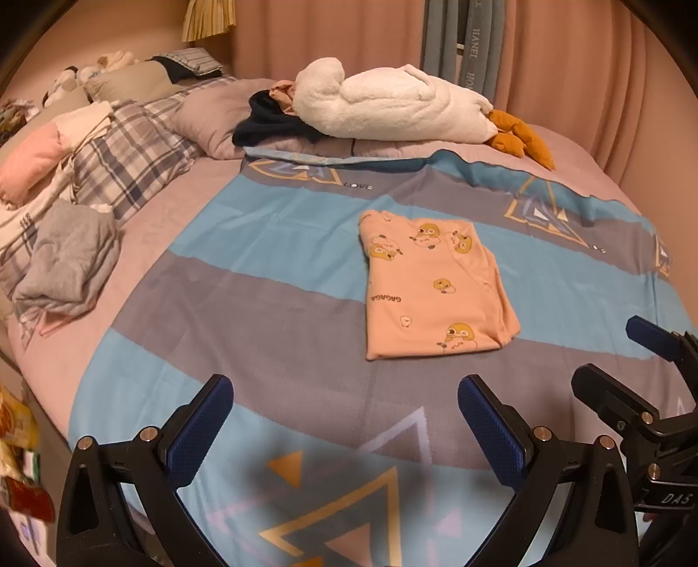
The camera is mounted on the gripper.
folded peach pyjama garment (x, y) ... [430, 290]
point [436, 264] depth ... 33.1 centimetres
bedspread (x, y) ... [279, 305]
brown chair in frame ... No
